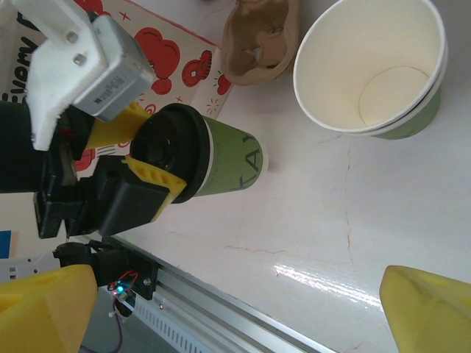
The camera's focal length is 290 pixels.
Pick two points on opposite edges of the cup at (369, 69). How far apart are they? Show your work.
Real size ≈ 8.8 cm
Endpoints: (294, 69), (445, 69)
Size in the image = 445 − 294 = 151 px
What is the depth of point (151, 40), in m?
0.299
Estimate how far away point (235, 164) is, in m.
0.267
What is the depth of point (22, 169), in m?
0.164
